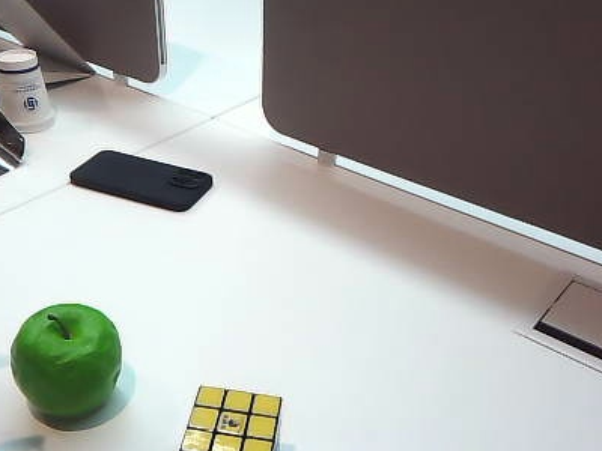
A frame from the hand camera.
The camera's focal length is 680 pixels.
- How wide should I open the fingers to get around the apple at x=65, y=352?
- 7.8 cm
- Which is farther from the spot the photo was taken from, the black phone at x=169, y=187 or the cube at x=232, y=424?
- the black phone
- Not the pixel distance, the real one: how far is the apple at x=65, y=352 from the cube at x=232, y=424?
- 13.1 cm
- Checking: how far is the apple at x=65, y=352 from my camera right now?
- 48.4 cm
